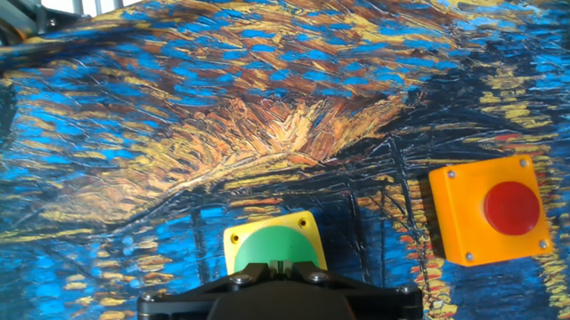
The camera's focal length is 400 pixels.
**Question:** Find the true width of the red button at pixel (492, 212). In centimeters, please. Answer in JSON.
**Answer:** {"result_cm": 4.0}

